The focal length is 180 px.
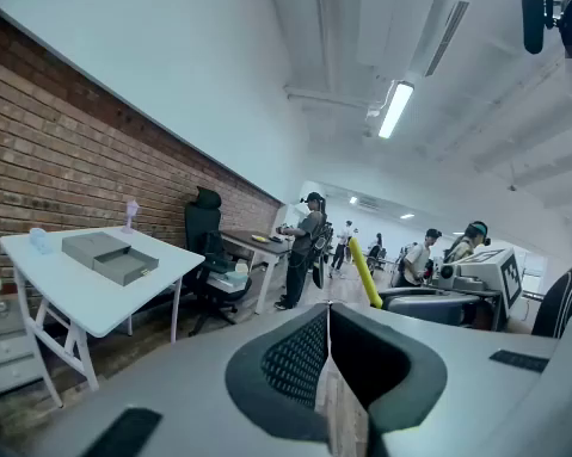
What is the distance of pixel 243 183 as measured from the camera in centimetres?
234.9

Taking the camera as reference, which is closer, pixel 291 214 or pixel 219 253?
pixel 219 253

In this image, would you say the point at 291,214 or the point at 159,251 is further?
the point at 291,214

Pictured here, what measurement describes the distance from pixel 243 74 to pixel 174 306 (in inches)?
75.32

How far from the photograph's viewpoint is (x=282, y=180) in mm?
3173

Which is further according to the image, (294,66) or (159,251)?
(294,66)

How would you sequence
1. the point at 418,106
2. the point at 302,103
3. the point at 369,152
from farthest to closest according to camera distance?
the point at 369,152, the point at 302,103, the point at 418,106

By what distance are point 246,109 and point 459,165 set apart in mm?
4316

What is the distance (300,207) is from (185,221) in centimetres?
328.8

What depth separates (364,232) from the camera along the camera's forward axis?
4588 millimetres

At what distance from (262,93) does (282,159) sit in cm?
122.4

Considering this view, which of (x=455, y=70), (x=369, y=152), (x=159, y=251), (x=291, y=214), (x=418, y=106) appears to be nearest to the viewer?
(x=159, y=251)

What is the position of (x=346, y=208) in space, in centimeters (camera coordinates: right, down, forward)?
(165.1, -55.4, 470.1)

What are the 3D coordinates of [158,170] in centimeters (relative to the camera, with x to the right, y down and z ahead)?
(-95.8, -40.9, 120.9)

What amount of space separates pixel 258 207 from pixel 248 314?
5.551 feet

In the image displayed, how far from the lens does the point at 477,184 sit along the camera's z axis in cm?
256.2

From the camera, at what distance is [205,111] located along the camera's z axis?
1239 millimetres

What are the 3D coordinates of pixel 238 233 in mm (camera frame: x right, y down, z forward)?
(-604, 62, 2310)

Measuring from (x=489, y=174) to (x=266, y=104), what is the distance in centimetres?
484.6

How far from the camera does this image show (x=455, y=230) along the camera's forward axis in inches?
120.14

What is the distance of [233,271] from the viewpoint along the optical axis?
1.473 metres

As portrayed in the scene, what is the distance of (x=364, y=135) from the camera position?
2771 mm

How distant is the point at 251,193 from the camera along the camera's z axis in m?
2.643
